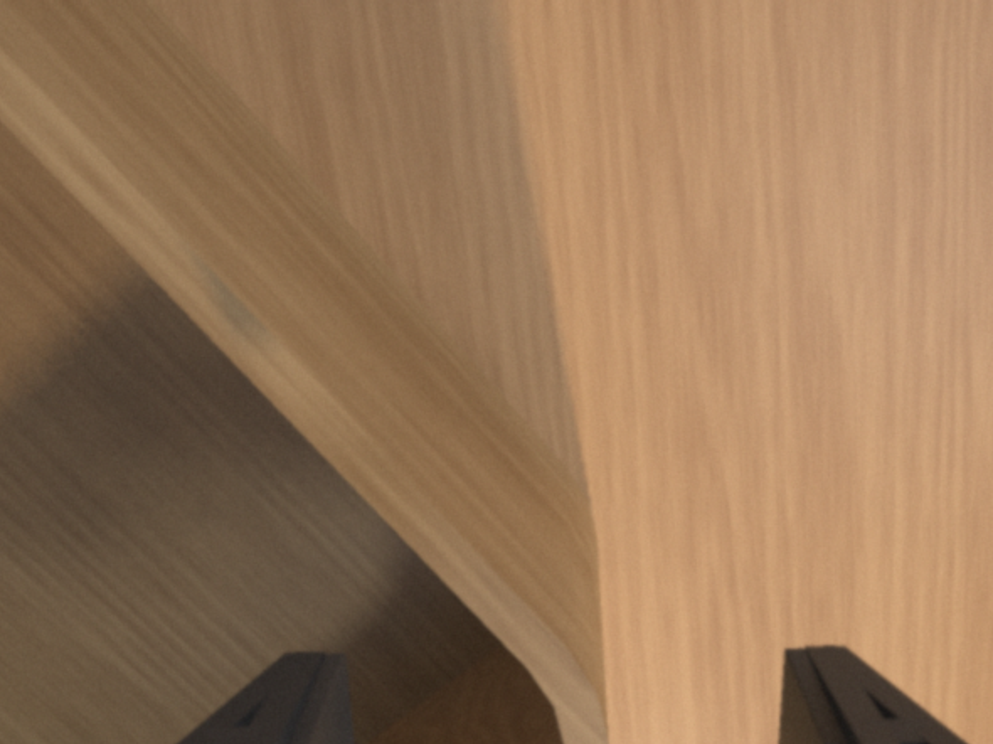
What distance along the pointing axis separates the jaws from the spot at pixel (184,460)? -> 3.3 inches
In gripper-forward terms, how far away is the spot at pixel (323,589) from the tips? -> 3.3 inches
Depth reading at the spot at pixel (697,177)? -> 6.8 inches
